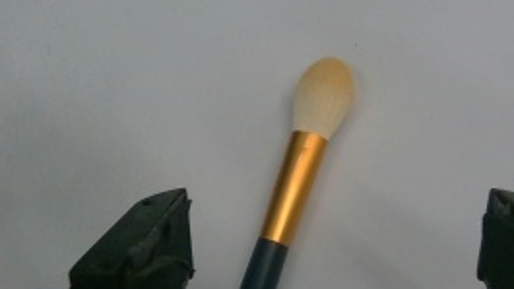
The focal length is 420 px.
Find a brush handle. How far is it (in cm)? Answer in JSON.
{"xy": [260, 280], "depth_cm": 15.4}
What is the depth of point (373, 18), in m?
0.19
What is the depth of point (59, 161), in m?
0.19
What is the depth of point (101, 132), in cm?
19.1
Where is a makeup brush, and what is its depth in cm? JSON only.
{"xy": [322, 96], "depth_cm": 17.0}
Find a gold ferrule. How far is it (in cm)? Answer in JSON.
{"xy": [307, 144], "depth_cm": 16.8}
